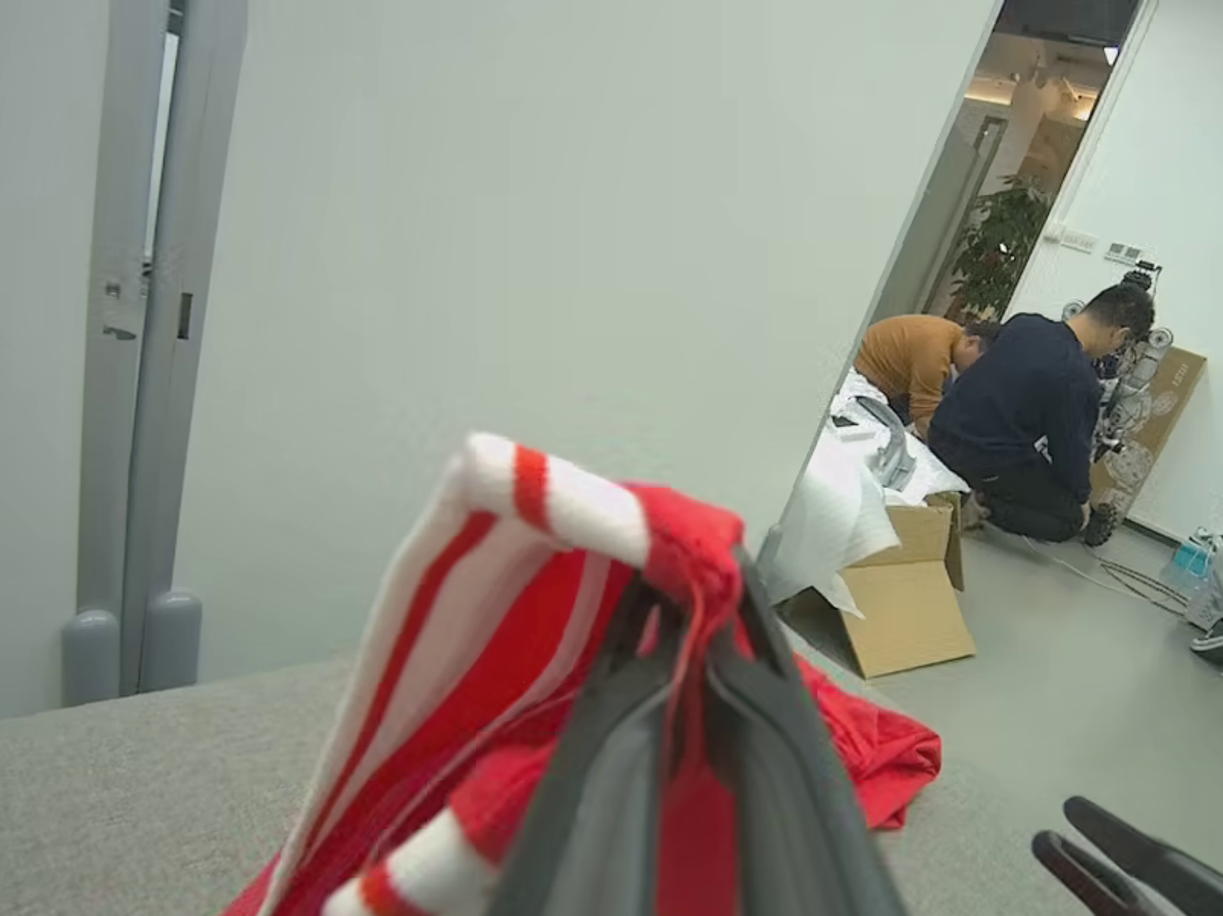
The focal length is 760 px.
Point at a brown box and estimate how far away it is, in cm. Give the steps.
Location: (1149, 413)
Edge pixels: (1100, 503), (1182, 350)
Apparent span = sqrt((1182 - 1100)^2 + (503 - 350)^2) = 174 px
Real span: about 70.7 cm
Depth = focal length * real span / apparent span = 760 * 70.7 / 174 = 308.8 cm
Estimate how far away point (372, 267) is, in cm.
60.1
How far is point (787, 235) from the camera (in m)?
0.905
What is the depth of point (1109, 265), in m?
3.085
